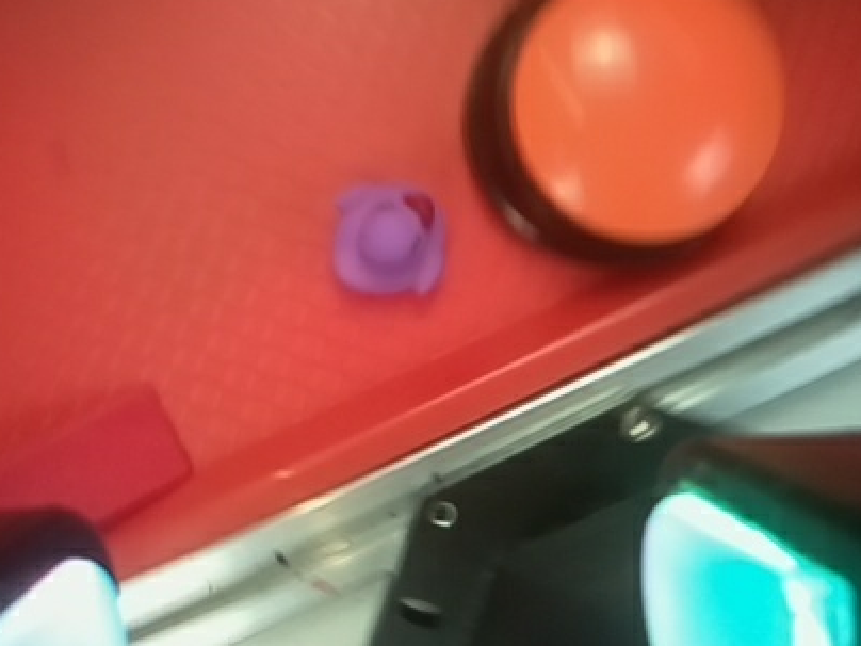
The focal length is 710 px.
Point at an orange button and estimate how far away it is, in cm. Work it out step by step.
Position in the image: (648, 73)
Endpoints: (512, 100), (783, 100)
Size in pixels = 783 - 512 = 271 px
Physical size: about 7.2 cm
Distance from the camera = focal length * physical size / size in pixels = 710 * 7.2 / 271 = 18.9 cm
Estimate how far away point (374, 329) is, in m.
0.214
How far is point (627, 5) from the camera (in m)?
0.175
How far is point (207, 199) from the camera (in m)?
0.212
